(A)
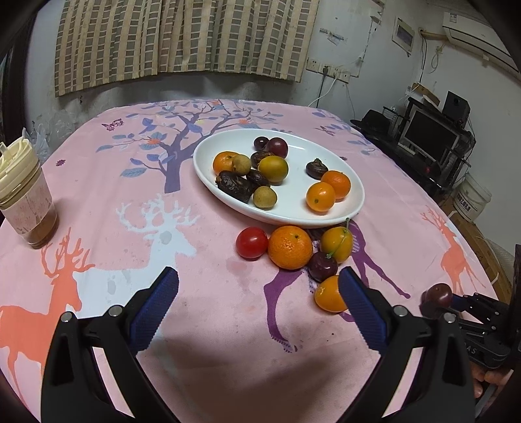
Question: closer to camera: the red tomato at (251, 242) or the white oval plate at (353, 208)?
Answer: It looks like the red tomato is nearer.

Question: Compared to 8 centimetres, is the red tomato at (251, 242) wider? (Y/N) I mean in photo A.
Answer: N.

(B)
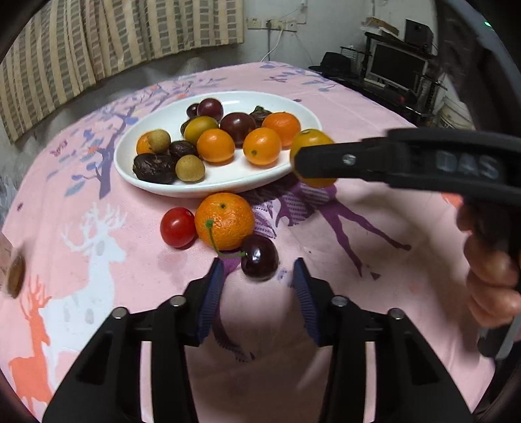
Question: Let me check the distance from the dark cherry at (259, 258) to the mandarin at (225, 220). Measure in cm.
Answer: They're about 3.4 centimetres apart.

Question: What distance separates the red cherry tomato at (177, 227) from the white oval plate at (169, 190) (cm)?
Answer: Close to 2.9 centimetres.

